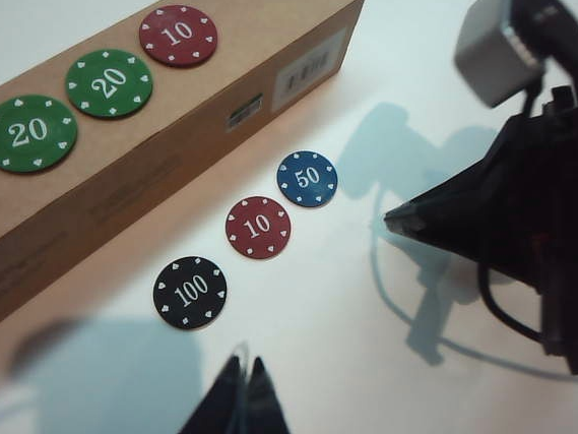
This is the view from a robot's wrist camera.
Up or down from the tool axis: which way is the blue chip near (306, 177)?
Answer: down
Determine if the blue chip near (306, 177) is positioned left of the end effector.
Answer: no
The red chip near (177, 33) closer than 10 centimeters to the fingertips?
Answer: no
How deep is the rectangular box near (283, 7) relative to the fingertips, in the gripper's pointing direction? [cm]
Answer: around 20.8 centimeters
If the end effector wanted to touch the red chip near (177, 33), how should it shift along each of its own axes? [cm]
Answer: left by 4.9 centimeters / up by 3.6 centimeters / forward by 17.7 centimeters
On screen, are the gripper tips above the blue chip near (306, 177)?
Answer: no
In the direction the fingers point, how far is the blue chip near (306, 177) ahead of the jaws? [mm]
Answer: around 192 millimeters
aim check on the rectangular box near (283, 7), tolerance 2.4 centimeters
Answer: no
